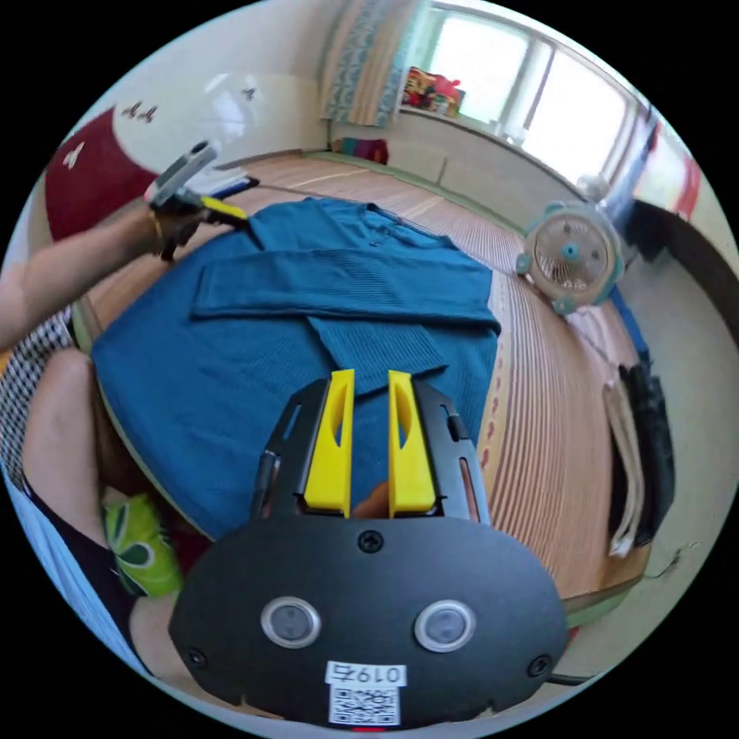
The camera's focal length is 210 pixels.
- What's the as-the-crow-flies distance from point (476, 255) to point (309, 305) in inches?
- 33.2 inches
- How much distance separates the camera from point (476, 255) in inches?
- 33.3 inches
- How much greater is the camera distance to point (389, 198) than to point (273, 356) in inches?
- 25.2 inches
